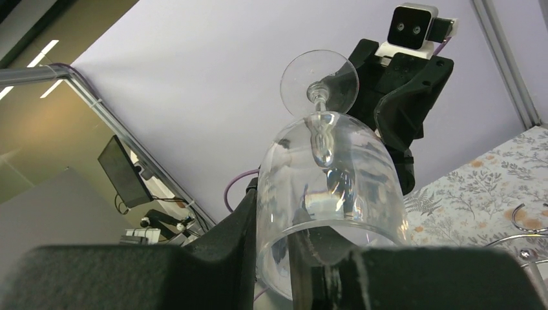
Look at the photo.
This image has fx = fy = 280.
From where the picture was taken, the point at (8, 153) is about 2643 millimeters away.
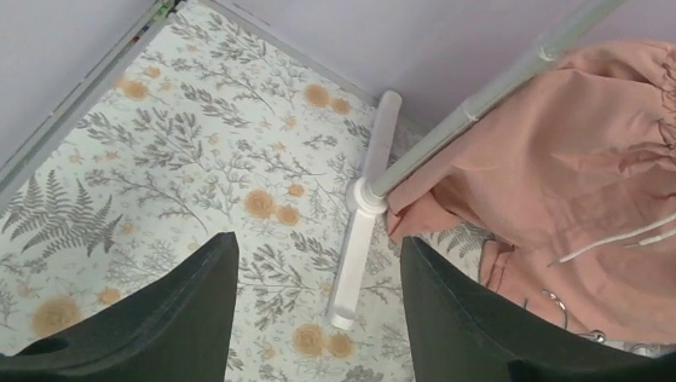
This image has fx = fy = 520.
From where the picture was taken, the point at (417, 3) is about 661 millimeters away.
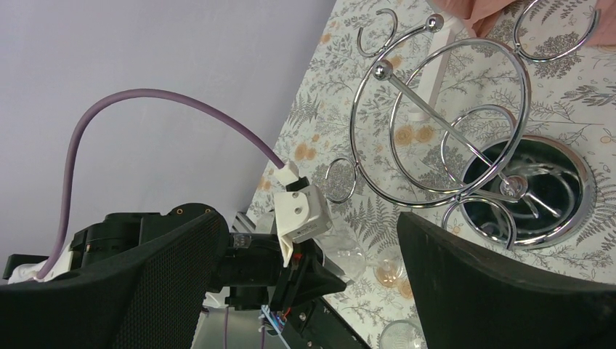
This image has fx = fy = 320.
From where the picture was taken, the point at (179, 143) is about 755 millimeters away.
